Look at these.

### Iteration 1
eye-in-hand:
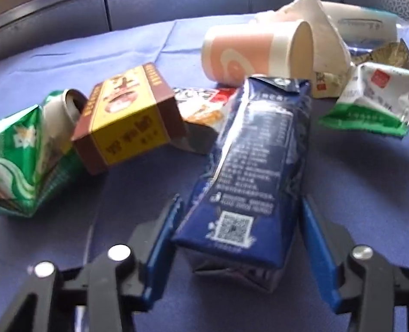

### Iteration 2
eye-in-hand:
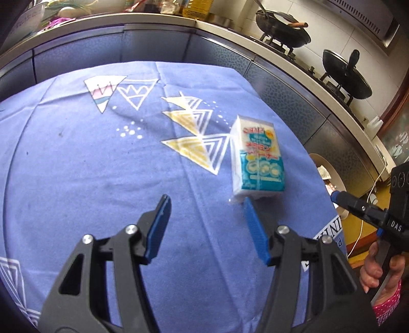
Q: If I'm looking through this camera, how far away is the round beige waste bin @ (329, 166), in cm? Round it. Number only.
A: 40
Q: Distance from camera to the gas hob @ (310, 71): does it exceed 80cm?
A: Nope.
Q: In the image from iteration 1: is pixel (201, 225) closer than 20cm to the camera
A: Yep.
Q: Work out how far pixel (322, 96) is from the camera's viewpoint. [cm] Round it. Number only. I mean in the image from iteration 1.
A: 22
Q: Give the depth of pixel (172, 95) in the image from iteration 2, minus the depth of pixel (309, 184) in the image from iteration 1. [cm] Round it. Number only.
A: 7
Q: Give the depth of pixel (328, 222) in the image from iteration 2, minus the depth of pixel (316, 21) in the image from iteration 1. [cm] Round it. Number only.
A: 3
